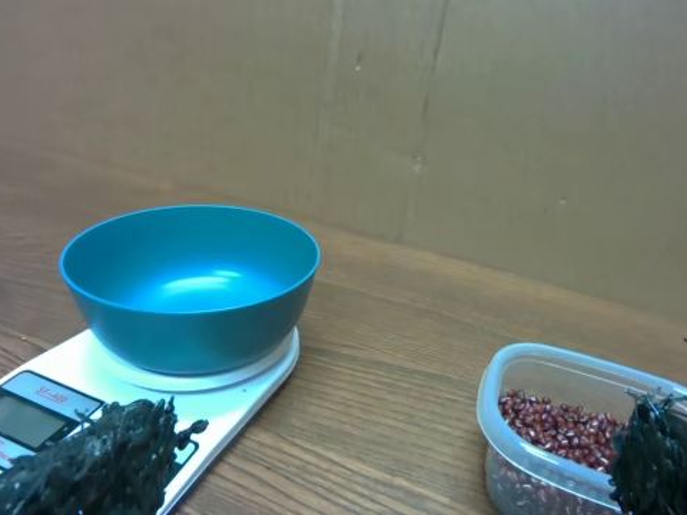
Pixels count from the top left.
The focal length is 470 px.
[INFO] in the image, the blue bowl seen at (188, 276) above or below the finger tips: above
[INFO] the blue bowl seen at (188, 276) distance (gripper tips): 35 cm
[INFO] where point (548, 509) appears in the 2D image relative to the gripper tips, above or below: below
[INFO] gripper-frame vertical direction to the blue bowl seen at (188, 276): down
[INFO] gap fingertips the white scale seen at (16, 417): 30 cm
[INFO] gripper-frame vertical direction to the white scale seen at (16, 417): down
